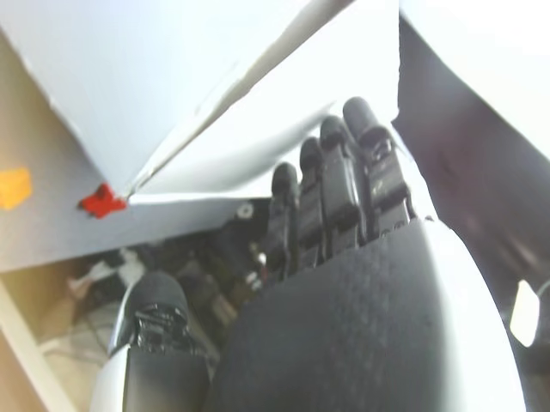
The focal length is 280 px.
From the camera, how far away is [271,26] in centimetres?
9.1

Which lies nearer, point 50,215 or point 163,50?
point 163,50

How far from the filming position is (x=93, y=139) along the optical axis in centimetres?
12.5

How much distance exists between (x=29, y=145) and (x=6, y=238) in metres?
0.153

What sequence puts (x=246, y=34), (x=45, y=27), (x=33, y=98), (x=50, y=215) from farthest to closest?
1. (x=50, y=215)
2. (x=33, y=98)
3. (x=45, y=27)
4. (x=246, y=34)

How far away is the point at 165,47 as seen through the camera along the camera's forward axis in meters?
0.106

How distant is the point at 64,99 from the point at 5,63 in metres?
0.126

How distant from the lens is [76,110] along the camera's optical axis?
12.7 centimetres

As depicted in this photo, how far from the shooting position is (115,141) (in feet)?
0.391

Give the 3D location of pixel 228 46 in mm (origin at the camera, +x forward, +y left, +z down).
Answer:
(97, 23, -59)

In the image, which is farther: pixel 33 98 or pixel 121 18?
pixel 33 98

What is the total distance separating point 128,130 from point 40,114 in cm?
20.1

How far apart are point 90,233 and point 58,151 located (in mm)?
200

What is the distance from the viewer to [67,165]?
30.3 cm

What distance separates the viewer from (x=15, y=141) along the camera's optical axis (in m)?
0.242

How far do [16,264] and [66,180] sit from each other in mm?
171

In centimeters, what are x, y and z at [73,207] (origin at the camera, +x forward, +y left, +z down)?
(36.5, 28.7, -1.5)

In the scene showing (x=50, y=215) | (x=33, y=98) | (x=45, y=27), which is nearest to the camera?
(x=45, y=27)

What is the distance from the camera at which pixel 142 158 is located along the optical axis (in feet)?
0.373

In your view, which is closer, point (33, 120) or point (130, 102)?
point (130, 102)

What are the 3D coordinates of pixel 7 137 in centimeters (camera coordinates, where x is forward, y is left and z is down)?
(23.5, 24.5, -7.0)

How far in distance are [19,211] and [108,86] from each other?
0.301 m

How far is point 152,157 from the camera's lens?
0.368ft
